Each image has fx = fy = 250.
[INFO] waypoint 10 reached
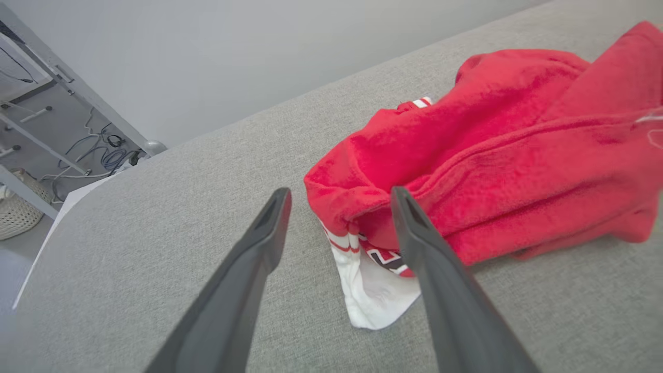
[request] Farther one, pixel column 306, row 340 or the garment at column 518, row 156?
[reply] pixel column 306, row 340
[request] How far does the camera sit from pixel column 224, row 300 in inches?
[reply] 2.4 inches
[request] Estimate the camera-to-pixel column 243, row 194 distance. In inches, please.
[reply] 9.4 inches
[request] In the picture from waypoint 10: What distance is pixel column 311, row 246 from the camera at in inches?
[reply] 7.5 inches
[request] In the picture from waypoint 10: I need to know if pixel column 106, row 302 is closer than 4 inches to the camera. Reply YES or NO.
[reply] NO
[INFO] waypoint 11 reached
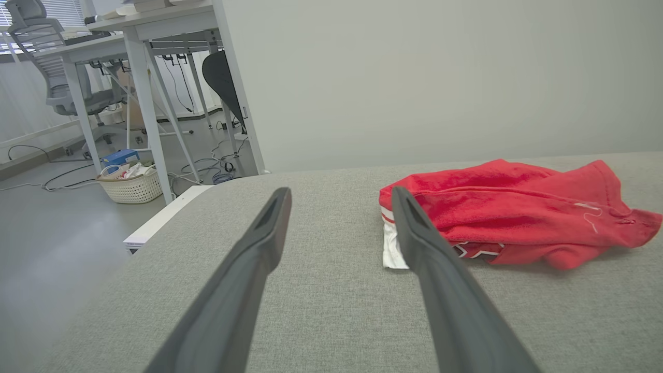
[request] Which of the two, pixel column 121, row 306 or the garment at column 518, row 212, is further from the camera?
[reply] pixel column 121, row 306
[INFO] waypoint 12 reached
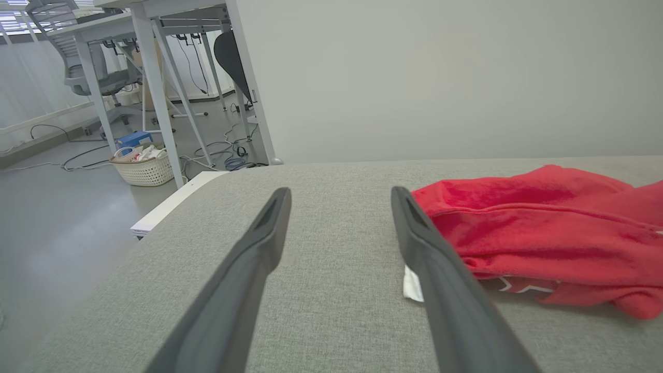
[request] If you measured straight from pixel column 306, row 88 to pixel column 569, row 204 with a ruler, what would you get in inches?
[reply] 22.5 inches
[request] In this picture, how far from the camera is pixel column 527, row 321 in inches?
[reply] 7.4 inches
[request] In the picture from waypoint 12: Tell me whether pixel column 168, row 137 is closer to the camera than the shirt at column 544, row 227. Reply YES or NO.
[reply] NO
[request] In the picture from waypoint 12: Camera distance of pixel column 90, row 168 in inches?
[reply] 63.5 inches
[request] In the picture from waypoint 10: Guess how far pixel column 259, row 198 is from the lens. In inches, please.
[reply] 9.1 inches
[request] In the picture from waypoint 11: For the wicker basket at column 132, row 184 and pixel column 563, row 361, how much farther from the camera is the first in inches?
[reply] 39.7 inches
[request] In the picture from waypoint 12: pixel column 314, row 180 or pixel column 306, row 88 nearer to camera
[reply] pixel column 314, row 180
